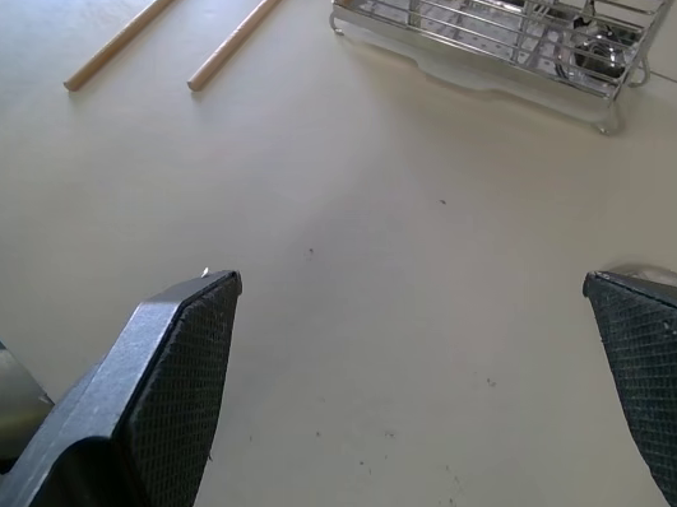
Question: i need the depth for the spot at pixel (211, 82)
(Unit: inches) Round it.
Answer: ~14 in

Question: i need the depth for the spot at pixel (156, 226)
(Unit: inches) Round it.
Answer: ~11 in

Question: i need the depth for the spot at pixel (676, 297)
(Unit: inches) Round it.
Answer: ~3 in

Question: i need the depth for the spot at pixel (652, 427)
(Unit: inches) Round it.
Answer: ~3 in

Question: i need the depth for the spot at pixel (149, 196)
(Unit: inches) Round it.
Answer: ~12 in

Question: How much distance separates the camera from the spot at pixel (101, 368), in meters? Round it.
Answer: ~0.07 m

